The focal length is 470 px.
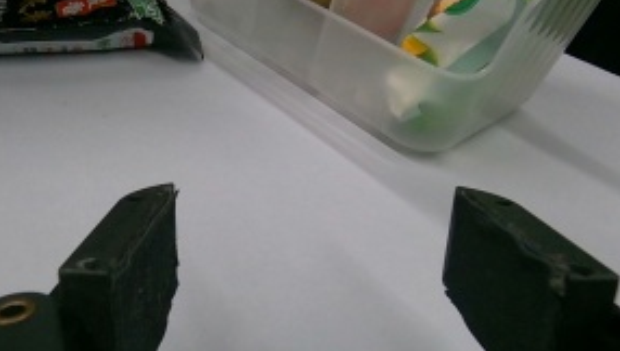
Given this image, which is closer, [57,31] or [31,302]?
[31,302]

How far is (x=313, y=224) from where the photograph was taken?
0.196 meters

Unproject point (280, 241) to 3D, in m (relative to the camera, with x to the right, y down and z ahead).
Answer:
(-0.012, 0.026, 0.185)

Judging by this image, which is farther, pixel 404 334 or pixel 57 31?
pixel 57 31

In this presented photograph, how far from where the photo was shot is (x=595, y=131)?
31.1cm

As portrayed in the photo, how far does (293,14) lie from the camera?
25.9 centimetres

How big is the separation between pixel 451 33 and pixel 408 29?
0.088 metres

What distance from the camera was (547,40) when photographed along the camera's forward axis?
24.7cm

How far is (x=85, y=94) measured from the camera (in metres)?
0.238

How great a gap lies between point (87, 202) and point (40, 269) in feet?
0.116

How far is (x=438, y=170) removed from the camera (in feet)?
0.803

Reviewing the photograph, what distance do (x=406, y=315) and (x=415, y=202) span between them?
2.53 inches

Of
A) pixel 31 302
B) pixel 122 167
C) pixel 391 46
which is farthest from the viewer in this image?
pixel 391 46

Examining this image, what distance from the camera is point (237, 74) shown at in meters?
0.282

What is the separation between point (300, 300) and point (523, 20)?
5.65 inches

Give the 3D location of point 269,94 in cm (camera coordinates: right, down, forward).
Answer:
(-2.4, -4.7, 27.2)

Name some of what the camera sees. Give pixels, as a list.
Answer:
- clear bin (328, 53)

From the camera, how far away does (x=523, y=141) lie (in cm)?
28.3
